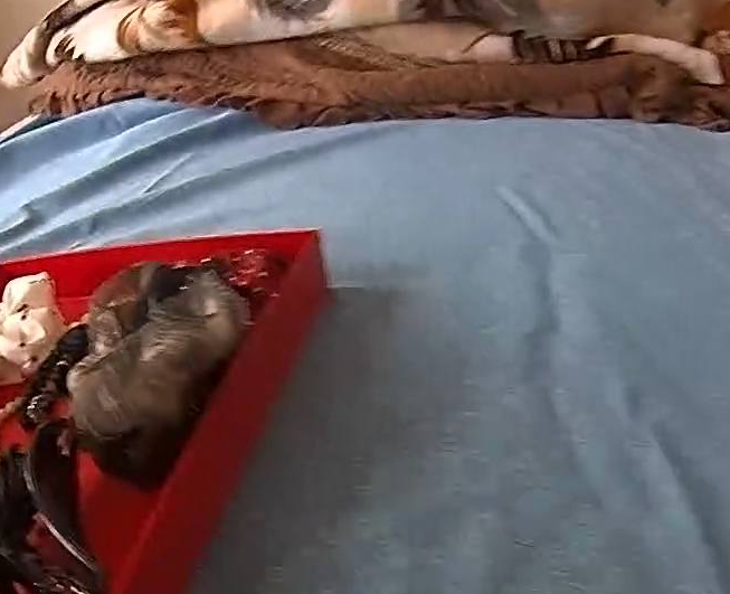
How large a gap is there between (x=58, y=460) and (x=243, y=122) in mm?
459

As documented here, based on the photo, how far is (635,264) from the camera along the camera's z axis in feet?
1.14

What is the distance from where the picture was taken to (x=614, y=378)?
276 mm

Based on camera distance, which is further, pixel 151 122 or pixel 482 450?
pixel 151 122

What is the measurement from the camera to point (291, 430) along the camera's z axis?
28.4 centimetres

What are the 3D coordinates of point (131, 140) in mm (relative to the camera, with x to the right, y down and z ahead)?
(-233, -165, 653)

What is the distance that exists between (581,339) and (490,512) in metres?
0.11

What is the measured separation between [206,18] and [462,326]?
1.489 feet

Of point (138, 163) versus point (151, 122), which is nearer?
point (138, 163)

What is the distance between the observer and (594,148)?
1.606 ft

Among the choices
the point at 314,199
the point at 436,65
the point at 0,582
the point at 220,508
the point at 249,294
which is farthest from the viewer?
the point at 436,65

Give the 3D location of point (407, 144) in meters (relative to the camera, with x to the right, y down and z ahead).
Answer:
(0.032, -0.123, 0.542)

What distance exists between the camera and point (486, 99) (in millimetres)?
577

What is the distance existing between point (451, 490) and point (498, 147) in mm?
336

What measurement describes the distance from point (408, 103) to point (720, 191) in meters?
0.29

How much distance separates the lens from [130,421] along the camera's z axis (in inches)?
8.97

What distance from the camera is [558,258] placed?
36.2cm

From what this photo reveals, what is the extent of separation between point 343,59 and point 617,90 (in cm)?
24.1

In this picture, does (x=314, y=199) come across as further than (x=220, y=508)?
Yes

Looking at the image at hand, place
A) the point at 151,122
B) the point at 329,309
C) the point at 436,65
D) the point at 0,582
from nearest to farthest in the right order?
the point at 0,582 → the point at 329,309 → the point at 436,65 → the point at 151,122

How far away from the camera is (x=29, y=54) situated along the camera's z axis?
846 millimetres

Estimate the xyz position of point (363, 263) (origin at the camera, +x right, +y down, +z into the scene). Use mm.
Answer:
(-1, -19, 390)

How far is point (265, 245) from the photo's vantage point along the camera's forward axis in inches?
14.36
